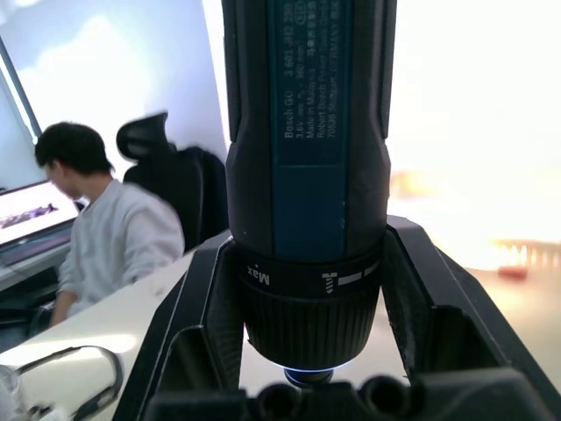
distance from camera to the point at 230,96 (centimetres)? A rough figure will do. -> 7
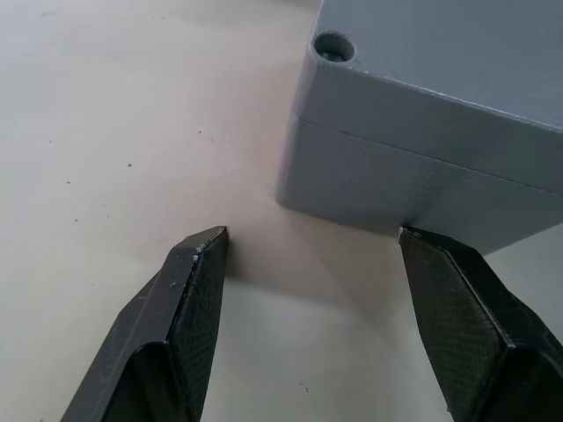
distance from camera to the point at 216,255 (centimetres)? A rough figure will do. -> 8
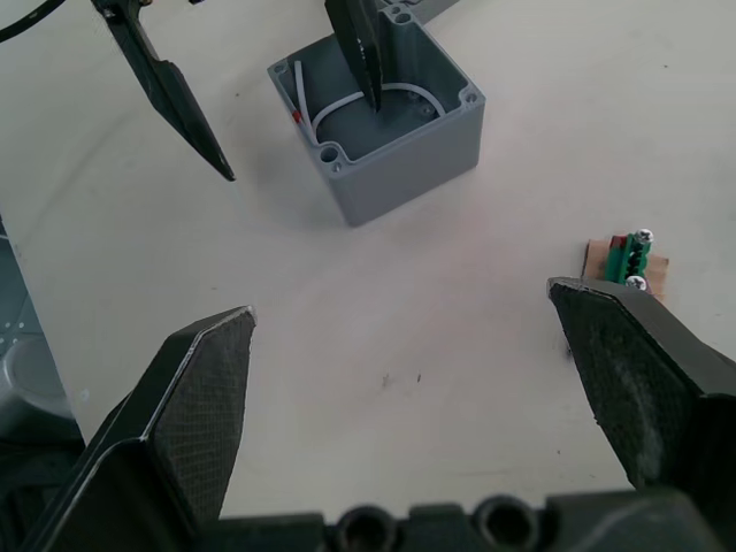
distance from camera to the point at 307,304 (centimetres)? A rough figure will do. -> 20
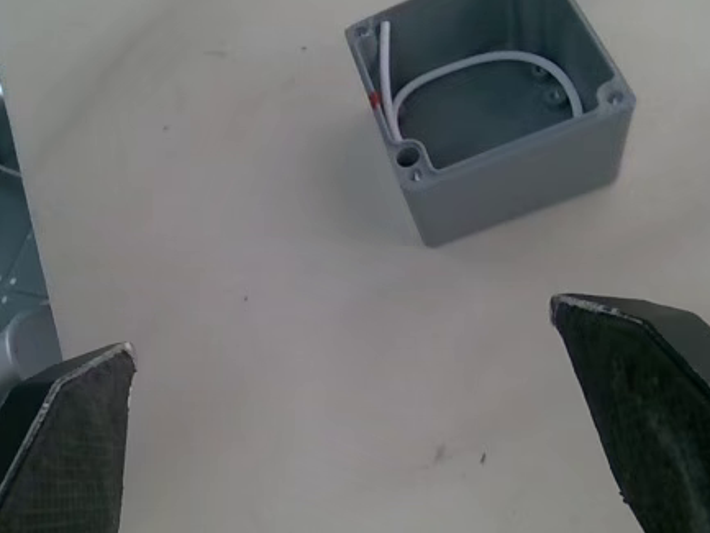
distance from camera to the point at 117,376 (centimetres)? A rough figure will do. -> 10
